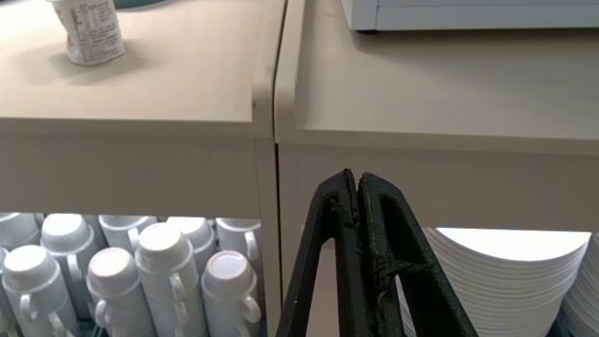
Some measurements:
[INFO] the point at (x=176, y=160)/the point at (x=62, y=255) farther from lens: the point at (x=62, y=255)
[INFO] distance camera to the point at (x=147, y=85): 467 mm
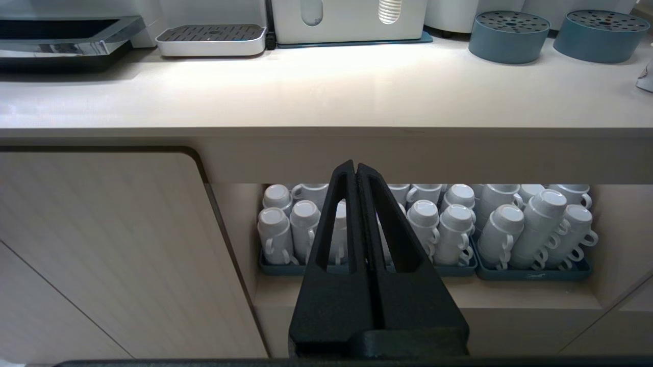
[INFO] the point at (x=443, y=111)/the point at (x=293, y=229) farther from lens: the point at (x=293, y=229)
[INFO] distance camera to the point at (x=50, y=303): 775 mm
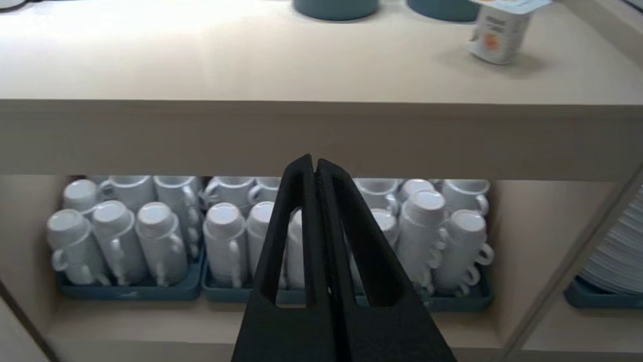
[INFO] the point at (x=211, y=257)/the point at (x=443, y=25) farther from lens: the point at (x=211, y=257)
[INFO] distance camera to the point at (x=219, y=66): 484 mm
